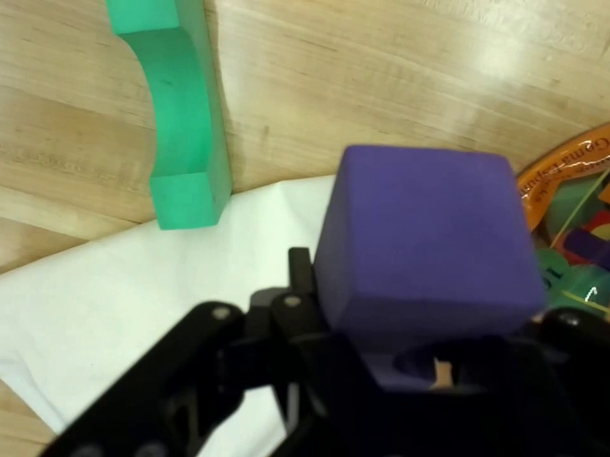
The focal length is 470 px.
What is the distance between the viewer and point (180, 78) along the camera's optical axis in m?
0.29

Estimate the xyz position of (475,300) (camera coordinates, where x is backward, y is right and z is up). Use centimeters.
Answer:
(-9.8, 3.5, -1.5)

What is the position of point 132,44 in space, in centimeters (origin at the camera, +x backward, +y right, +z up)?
(-26.1, -9.8, 10.5)

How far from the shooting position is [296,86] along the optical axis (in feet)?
1.07

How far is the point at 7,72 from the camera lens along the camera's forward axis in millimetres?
320

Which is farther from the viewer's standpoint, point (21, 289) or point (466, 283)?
point (21, 289)

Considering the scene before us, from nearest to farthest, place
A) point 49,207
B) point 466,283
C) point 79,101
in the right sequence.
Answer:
1. point 466,283
2. point 79,101
3. point 49,207

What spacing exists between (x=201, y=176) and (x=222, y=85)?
88 millimetres

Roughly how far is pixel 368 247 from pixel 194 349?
44mm

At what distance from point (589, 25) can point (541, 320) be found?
10.71 inches

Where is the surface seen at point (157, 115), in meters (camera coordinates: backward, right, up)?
(-0.295, -0.095, 0.073)

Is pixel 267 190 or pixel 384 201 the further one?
pixel 267 190

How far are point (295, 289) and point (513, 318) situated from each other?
0.191ft

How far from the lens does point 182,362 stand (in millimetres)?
97

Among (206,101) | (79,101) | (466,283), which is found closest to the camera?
(466,283)

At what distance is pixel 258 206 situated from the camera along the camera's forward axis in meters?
0.34

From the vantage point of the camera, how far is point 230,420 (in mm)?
365

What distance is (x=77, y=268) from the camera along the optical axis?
0.35m

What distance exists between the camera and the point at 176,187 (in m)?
0.27

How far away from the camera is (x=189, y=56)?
276 mm

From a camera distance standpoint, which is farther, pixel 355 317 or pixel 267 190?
pixel 267 190

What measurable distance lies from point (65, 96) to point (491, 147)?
308mm

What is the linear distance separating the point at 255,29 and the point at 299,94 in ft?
0.17
